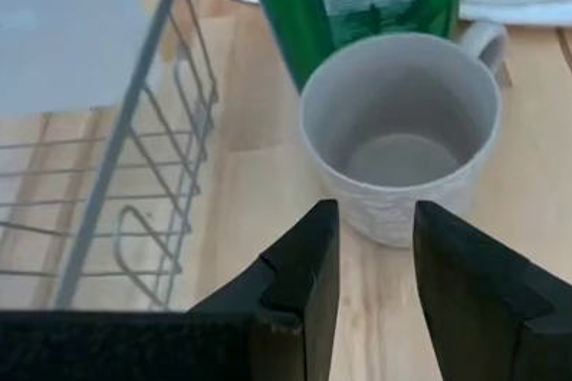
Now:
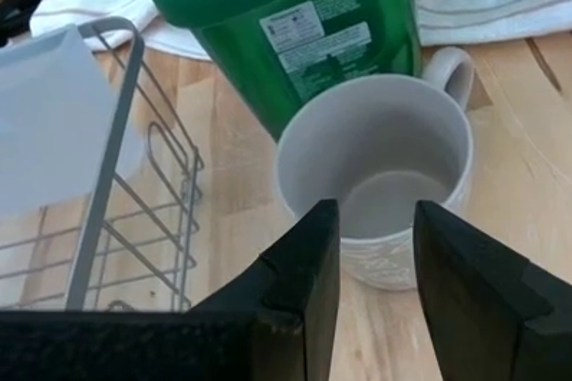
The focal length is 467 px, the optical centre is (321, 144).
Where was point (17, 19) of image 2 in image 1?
out of view
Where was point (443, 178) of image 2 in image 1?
[458, 150]
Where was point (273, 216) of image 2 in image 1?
[282, 158]
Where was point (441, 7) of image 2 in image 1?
out of view
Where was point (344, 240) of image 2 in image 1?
[361, 185]
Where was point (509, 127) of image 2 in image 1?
[525, 111]
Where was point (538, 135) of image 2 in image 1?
[552, 123]
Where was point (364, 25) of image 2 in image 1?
out of view
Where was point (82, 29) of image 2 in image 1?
out of view
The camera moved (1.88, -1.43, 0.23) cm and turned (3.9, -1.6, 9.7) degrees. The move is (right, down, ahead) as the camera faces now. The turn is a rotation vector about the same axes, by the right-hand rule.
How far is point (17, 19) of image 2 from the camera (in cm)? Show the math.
In image 1: out of view, so can't triangulate
Estimated depth ≈ 63.9 cm
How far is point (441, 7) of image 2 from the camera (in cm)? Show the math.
In image 1: out of view, so can't triangulate
Estimated depth ≈ 40.4 cm
